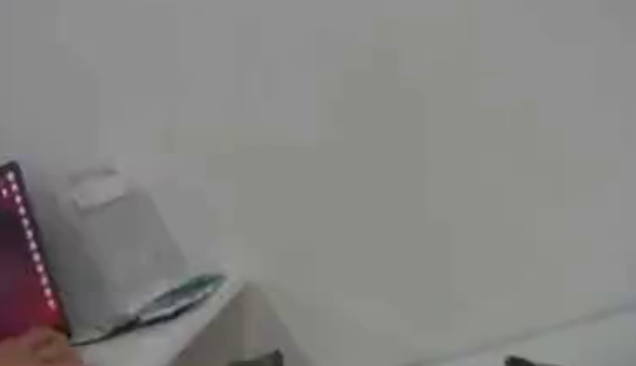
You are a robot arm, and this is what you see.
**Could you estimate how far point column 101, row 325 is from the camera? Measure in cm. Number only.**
77.8

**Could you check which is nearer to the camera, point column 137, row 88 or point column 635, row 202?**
point column 635, row 202

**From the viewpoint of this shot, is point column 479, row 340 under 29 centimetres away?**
no

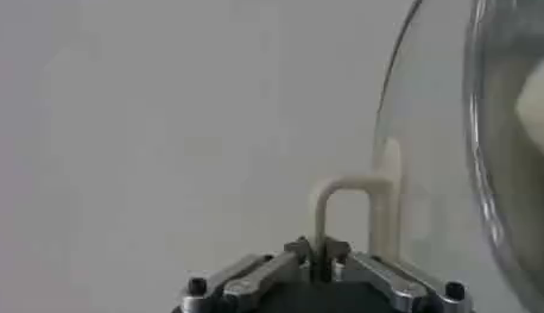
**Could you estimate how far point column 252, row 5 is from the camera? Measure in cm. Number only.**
49.5

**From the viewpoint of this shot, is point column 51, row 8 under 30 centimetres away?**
no

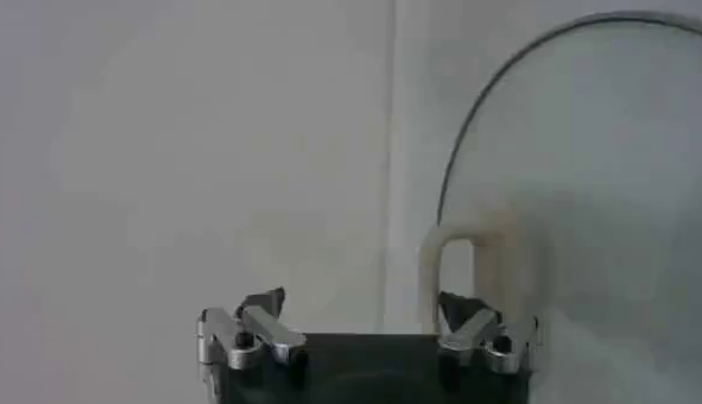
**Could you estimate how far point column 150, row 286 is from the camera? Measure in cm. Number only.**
52.4

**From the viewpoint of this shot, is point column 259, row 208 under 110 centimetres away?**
yes

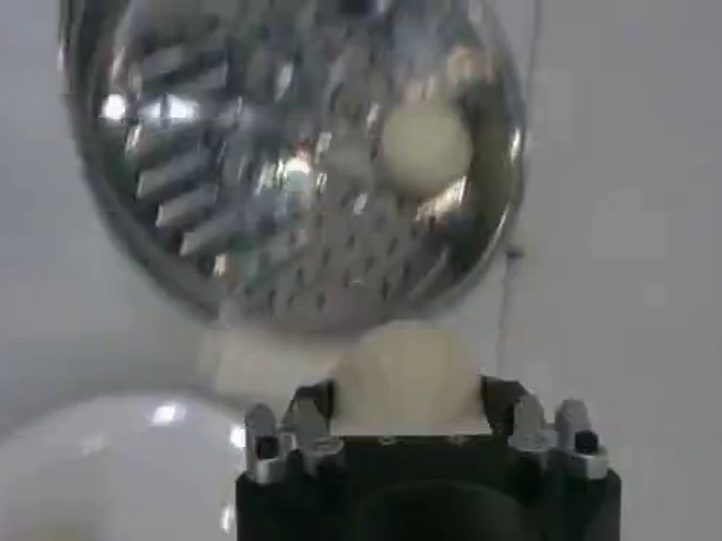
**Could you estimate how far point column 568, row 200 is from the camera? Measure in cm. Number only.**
53.7

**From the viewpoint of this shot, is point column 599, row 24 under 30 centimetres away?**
no

